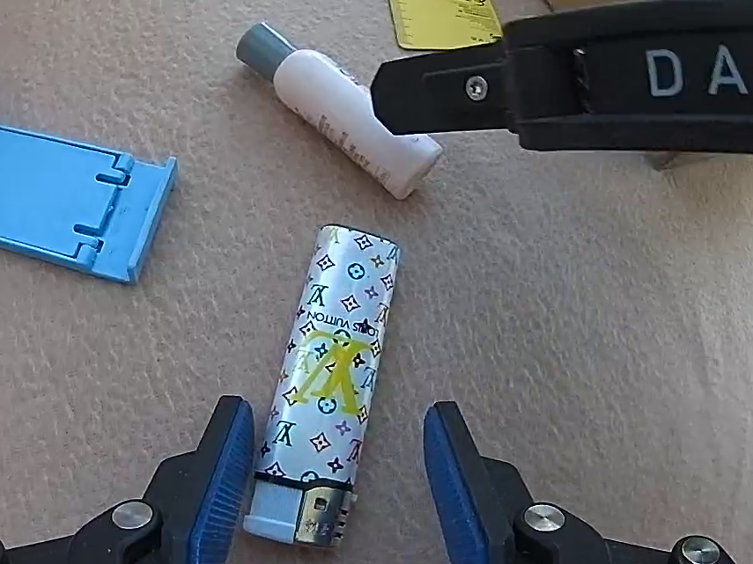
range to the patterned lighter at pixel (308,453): 13 cm
